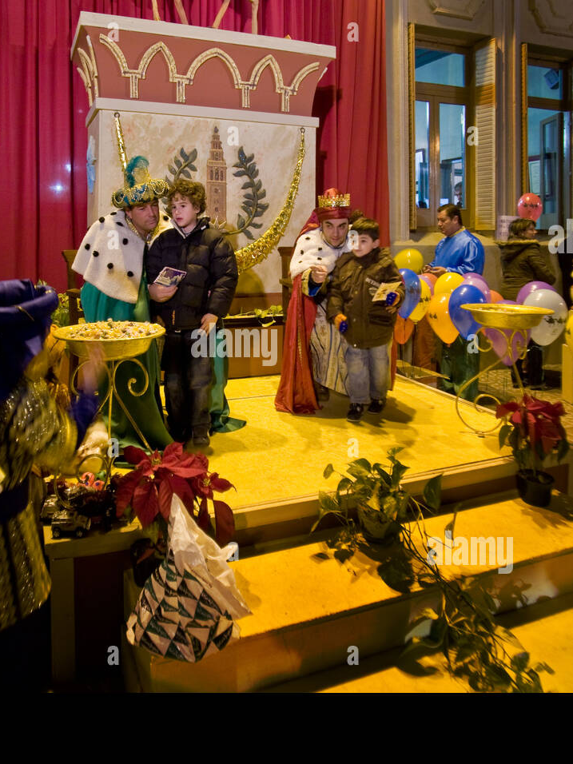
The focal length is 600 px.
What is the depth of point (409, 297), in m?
4.72
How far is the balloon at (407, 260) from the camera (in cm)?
566.4
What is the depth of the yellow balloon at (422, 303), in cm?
496.5
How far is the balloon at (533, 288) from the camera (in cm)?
455.1
